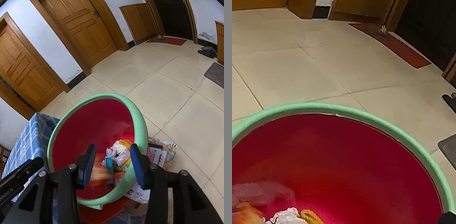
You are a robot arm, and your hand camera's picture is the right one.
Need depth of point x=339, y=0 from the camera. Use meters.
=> 2.122 m.
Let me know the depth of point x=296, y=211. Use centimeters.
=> 38.9 cm.
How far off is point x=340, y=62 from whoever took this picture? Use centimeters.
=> 159.8 cm.
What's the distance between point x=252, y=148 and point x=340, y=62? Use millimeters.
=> 1407 mm.
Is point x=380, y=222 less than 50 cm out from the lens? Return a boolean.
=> True
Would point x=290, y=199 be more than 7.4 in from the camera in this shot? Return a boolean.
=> True
